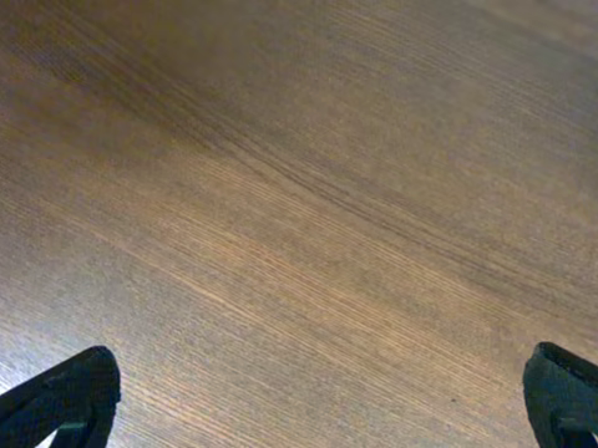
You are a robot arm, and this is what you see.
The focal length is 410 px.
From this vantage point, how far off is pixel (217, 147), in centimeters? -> 34.1 centimeters
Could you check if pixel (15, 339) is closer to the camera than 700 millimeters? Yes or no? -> yes
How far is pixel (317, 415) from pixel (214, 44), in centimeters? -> 32.6 centimeters
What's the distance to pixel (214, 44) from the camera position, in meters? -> 0.378 meters
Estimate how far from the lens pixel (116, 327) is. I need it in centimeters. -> 29.0 centimeters
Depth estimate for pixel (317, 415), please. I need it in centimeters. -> 27.1 centimeters
